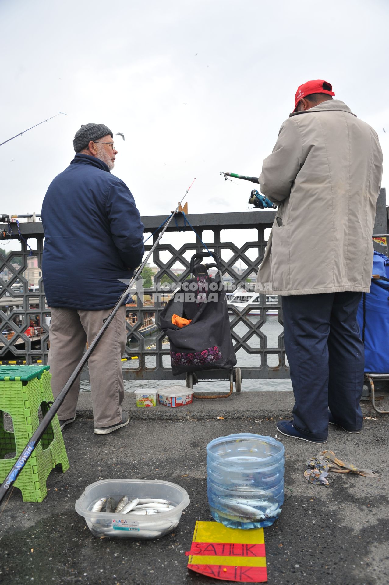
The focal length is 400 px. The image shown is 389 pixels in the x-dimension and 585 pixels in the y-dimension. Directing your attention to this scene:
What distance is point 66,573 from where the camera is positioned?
1217mm

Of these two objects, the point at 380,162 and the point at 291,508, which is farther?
the point at 380,162

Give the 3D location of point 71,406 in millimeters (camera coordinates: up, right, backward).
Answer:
(-724, -779, -2537)

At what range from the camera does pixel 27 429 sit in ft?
5.66

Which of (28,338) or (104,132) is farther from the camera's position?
(28,338)

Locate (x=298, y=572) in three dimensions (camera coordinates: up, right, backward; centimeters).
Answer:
(-84, 31, -120)

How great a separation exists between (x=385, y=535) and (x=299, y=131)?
183cm

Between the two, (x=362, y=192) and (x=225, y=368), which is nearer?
(x=362, y=192)

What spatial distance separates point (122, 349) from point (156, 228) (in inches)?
48.9

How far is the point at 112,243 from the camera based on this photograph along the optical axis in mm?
2453

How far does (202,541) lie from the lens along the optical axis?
1.33 meters

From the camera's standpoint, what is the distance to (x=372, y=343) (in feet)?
8.55

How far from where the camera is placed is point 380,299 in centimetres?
258

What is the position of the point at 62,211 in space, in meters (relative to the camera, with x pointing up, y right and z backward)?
(0.49, -0.80, -2.42)

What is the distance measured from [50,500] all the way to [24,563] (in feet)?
1.33

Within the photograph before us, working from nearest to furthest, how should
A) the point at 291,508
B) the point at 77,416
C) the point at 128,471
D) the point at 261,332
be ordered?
the point at 291,508, the point at 128,471, the point at 77,416, the point at 261,332

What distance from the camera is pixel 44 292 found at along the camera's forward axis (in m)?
3.42

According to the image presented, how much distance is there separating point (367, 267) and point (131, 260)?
4.47ft

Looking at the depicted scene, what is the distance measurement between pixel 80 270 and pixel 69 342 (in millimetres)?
474

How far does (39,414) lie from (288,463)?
1581 millimetres

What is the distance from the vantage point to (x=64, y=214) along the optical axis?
2.42 metres

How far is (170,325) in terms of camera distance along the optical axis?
113 inches

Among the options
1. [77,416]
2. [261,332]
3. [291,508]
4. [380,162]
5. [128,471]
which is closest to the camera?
[291,508]
